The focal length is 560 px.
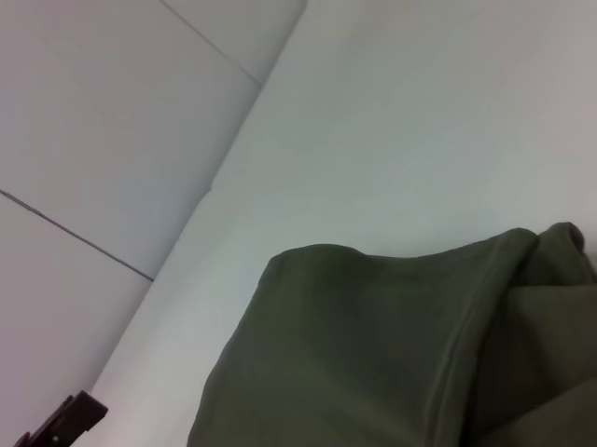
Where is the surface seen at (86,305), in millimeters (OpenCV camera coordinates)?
(-318, 117, 834)

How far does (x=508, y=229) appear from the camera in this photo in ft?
1.066

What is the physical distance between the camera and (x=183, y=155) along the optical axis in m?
0.930

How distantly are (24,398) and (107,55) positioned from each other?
510 mm

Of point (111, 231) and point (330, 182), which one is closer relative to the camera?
point (330, 182)

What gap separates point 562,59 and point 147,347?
1.832 feet

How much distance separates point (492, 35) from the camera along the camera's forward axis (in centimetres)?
46.5

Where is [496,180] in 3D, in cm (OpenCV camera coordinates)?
(12.2, -2.9, 35.8)

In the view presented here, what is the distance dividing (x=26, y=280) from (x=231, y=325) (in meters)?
0.398

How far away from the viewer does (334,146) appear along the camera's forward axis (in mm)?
593

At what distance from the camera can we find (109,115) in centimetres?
86.4

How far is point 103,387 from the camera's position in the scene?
767 millimetres

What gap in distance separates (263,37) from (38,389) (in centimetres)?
68.2

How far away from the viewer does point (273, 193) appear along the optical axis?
65.6cm

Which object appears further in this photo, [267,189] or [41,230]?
[41,230]

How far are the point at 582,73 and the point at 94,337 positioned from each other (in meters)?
0.730

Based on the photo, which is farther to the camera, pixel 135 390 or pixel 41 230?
pixel 41 230

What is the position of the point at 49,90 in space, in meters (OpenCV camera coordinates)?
(-0.363, -0.194, 0.816)

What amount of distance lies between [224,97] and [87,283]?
38.4cm

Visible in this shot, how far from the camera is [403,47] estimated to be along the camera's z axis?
594 mm

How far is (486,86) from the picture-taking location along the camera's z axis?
16.89 inches

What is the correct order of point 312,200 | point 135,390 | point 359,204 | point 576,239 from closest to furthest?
point 576,239 → point 359,204 → point 312,200 → point 135,390

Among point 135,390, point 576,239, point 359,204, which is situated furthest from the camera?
point 135,390
